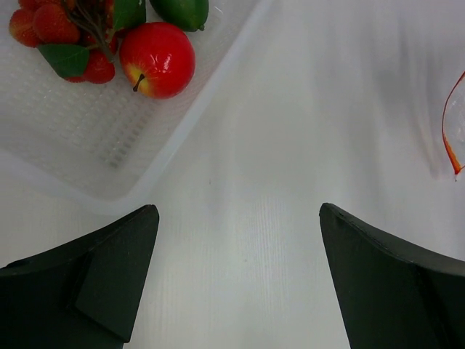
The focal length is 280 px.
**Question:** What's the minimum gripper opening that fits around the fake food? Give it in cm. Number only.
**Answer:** 7.9

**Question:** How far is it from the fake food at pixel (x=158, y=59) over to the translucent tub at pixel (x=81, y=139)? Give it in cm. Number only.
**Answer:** 13.4

